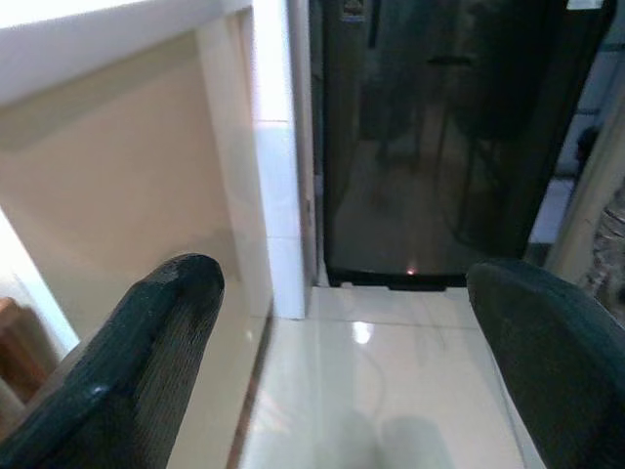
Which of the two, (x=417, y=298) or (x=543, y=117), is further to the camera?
(x=417, y=298)

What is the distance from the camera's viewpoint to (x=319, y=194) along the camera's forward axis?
1.032 meters

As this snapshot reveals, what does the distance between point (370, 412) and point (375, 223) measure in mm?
459

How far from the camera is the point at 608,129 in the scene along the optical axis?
852mm

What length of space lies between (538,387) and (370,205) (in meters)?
0.957

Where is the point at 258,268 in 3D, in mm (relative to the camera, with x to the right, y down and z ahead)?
(-126, 74, 866)

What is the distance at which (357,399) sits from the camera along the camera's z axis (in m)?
0.897

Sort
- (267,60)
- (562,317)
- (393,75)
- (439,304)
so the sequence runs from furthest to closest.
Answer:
1. (439,304)
2. (393,75)
3. (267,60)
4. (562,317)

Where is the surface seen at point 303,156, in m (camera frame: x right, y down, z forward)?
(-0.028, -0.166, 0.856)

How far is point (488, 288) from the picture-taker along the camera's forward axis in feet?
0.299

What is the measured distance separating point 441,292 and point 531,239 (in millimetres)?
281

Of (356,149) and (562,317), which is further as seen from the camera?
(356,149)

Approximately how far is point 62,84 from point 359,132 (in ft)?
2.373

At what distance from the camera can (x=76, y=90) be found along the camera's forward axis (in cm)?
27.9

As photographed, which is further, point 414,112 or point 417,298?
point 417,298

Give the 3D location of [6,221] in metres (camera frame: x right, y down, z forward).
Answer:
(-0.189, -0.008, 0.241)

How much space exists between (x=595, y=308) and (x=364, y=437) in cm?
87.9

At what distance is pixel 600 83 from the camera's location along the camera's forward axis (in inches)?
34.60

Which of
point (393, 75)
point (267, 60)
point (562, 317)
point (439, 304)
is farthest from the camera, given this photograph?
point (439, 304)

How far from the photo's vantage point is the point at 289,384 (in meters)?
0.931

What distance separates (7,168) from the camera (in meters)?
0.235

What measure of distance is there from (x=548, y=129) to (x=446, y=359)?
57.8cm

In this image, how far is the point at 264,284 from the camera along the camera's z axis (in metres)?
0.924
